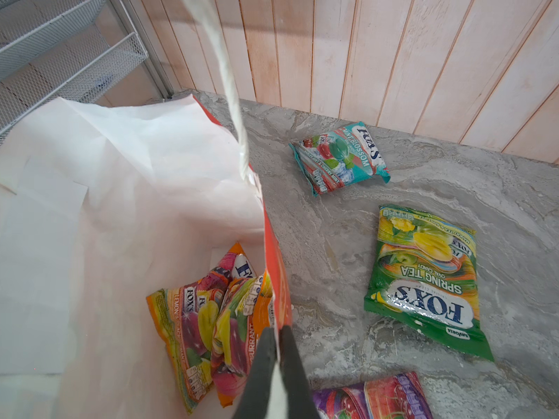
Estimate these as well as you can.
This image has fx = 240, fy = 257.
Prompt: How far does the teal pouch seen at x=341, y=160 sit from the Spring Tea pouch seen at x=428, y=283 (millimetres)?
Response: 212 mm

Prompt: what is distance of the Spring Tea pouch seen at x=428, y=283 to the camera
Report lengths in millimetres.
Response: 293 mm

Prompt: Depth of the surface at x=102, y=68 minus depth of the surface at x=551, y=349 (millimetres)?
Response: 127 mm

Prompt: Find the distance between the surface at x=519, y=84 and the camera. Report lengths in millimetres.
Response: 338 mm

